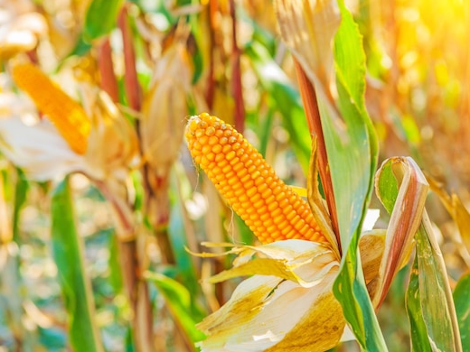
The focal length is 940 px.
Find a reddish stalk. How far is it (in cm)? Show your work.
Position in the image: (322, 147)
Endpoints: (295, 59), (342, 250)
Apparent size = √((342 - 295)² + (250 - 59)²) = 197 px
Real size ≈ 17.1 cm
Distance = focal length × real size / apparent size = 940 × 17.1 / 197 = 81.6 cm
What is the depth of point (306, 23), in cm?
79.6
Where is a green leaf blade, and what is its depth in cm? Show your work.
Position in the image: (177, 303)
Endpoints: (148, 271), (202, 339)
Apparent size = √((202 - 148)² + (339 - 271)²) = 87 px
Real size ≈ 11.4 cm
Distance = focal length × real size / apparent size = 940 × 11.4 / 87 = 123.2 cm
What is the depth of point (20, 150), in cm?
129.3
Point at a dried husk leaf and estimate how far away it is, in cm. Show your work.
Position in the image: (165, 109)
Endpoints: (153, 185), (178, 28)
Apparent size = √((178 - 153)² + (185 - 28)²) = 159 px
Real size ≈ 20.8 cm
Distance = focal length × real size / apparent size = 940 × 20.8 / 159 = 123.0 cm
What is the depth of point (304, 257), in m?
0.821
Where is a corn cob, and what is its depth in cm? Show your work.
Position in the image: (249, 183)
Endpoints: (189, 120), (317, 241)
Apparent size = √((317 - 189)² + (241 - 120)²) = 176 px
Real size ≈ 15.5 cm
Distance = focal length × real size / apparent size = 940 × 15.5 / 176 = 82.8 cm
